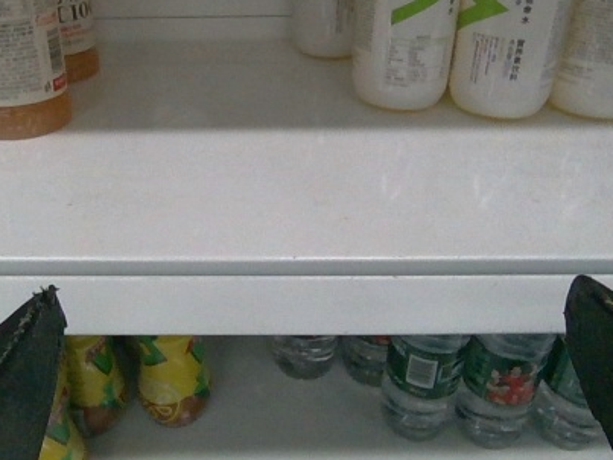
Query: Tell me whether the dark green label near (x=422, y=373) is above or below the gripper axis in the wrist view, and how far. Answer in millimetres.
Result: Down by 317mm
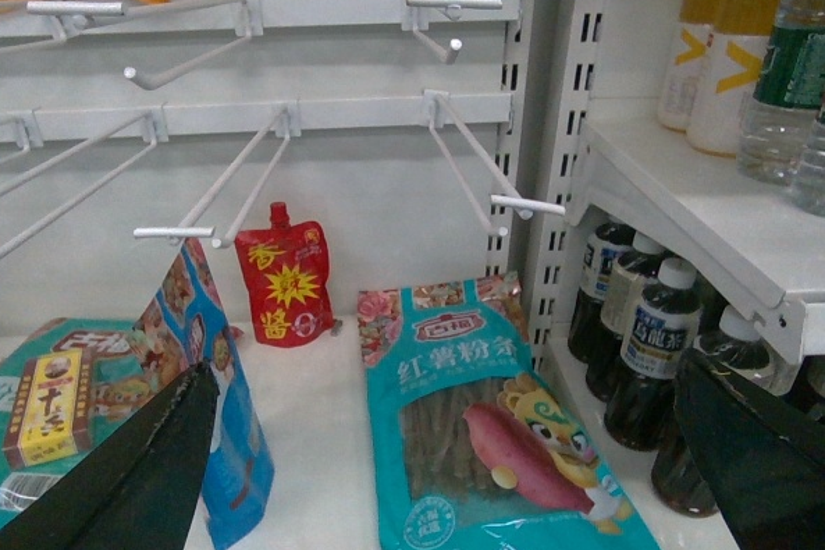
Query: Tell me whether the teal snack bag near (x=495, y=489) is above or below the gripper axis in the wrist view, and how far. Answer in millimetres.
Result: Down by 301mm
